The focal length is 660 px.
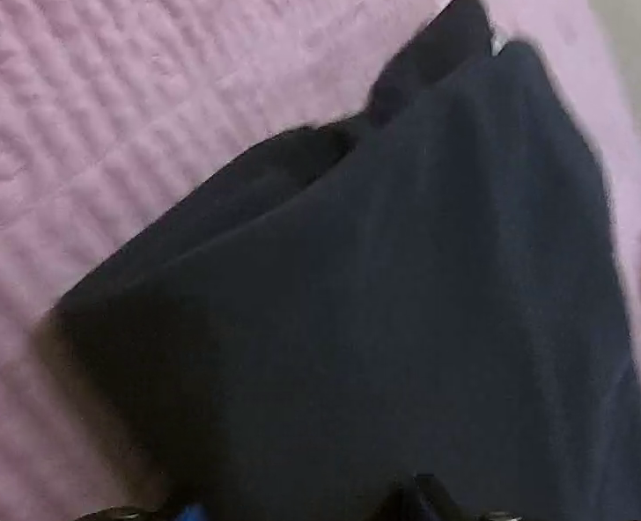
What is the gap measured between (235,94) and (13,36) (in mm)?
75

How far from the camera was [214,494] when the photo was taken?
130 mm

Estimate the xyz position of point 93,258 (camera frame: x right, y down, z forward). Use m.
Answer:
(-0.052, -0.001, 0.144)

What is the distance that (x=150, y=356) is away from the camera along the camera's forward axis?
0.13m

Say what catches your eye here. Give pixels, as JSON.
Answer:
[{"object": "garment", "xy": [410, 276]}]

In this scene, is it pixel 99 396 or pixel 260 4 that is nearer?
pixel 99 396

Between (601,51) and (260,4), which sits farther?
(601,51)

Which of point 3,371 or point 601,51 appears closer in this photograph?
point 3,371

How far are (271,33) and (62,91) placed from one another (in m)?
0.09

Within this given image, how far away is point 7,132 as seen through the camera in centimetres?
13.2

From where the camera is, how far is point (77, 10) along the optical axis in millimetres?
153

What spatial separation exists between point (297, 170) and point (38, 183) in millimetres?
73

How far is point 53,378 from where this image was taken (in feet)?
0.42

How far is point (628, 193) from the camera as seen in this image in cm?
81.9

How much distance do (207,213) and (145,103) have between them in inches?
1.44

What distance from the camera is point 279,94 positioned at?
21.4cm

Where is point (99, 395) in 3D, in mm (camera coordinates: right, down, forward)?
(-46, 28, 129)

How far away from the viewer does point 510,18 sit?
489 millimetres
